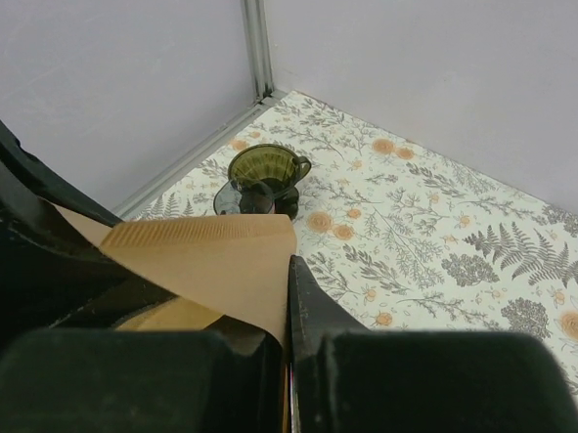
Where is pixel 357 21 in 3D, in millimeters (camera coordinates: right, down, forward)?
(107, -305, 594)

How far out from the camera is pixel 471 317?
1.589 ft

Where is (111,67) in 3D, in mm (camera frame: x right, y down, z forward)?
(-257, -216, 554)

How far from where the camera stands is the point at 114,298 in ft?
0.420

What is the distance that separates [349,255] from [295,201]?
0.119m

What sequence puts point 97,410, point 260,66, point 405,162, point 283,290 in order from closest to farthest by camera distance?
point 97,410 → point 283,290 → point 405,162 → point 260,66

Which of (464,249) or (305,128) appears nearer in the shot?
(464,249)

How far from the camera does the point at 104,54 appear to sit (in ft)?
1.758

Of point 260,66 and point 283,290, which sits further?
point 260,66

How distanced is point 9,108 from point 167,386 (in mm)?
581

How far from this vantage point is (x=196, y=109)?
28.43 inches

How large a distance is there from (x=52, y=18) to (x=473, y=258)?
63.1 cm

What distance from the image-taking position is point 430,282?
0.517 metres

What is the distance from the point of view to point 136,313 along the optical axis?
0.139 m

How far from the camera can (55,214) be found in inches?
4.44

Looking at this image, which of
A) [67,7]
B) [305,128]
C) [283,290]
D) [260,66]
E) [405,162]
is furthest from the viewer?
[260,66]

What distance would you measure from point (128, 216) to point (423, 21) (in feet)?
1.753

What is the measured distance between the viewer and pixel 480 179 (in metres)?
0.623

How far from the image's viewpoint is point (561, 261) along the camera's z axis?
525 mm

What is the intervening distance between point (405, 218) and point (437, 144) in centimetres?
16.4

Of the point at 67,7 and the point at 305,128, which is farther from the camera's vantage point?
the point at 305,128

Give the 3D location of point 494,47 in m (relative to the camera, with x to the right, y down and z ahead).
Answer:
(0.266, -0.220, 0.491)

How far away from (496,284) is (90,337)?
567 mm
